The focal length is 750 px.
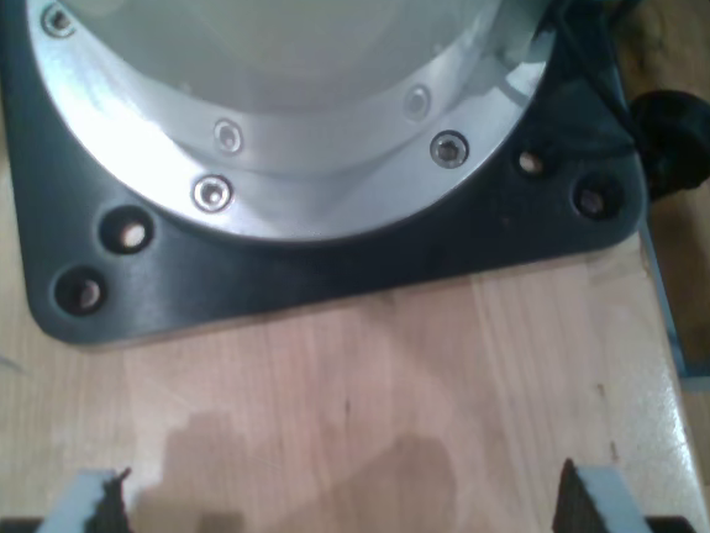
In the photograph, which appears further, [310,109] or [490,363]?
[490,363]

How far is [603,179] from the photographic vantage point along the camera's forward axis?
0.178 meters

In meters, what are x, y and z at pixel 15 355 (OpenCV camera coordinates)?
(-0.078, 0.021, 0.176)

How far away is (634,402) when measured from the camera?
0.173 m

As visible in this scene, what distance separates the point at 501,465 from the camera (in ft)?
0.561

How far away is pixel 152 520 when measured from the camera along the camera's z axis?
6.68 inches

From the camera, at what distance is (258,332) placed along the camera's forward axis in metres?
0.176

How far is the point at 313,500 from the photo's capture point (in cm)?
17.0

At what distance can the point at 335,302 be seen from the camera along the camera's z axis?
0.177 m

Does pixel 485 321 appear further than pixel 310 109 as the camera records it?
Yes

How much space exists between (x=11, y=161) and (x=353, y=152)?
3.16 inches

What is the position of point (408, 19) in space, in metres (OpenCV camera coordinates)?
(0.008, -0.040, 0.122)

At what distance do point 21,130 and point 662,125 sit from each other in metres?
0.148

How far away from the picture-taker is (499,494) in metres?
0.170

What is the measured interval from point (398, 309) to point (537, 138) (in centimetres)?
5.2

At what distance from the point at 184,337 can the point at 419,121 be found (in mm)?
73

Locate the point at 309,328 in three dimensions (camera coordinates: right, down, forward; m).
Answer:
(-0.011, 0.015, 0.176)

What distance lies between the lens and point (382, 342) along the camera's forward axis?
17.6cm

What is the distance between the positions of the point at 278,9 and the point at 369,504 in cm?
11.0

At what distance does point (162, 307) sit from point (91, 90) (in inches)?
1.99
